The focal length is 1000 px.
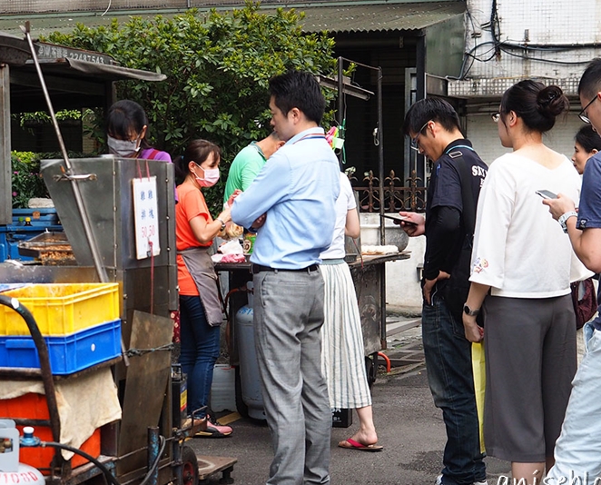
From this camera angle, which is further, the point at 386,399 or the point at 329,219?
the point at 386,399

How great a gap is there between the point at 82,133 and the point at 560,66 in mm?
6305

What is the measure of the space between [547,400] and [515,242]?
0.73 meters

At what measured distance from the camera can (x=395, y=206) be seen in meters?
13.3

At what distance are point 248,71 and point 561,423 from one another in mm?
5979

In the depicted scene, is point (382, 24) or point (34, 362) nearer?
point (34, 362)

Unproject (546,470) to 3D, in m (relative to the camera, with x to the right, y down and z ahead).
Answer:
(1.19, 1.10, 4.88)

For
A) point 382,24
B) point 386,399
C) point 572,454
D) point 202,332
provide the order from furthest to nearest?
point 382,24 > point 386,399 > point 202,332 > point 572,454

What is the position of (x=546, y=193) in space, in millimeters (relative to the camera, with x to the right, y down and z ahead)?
(1025, -207, 4237)

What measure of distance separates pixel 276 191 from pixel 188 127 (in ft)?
18.1

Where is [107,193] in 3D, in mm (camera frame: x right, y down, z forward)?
(-889, -224, 4586)

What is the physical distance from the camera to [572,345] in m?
4.55

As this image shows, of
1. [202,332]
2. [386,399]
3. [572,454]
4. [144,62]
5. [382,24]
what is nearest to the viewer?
[572,454]

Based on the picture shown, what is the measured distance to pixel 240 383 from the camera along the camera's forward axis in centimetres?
729

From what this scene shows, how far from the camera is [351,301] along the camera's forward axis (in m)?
6.53

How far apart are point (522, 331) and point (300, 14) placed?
7166 mm

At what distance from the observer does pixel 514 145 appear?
4.70 m

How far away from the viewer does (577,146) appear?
21.5 ft

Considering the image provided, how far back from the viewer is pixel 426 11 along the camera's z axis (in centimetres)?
1408

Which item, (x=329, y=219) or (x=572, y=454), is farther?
(x=329, y=219)

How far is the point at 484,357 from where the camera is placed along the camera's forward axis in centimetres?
465

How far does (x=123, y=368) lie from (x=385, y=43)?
33.5 ft

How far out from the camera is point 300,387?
16.2 feet
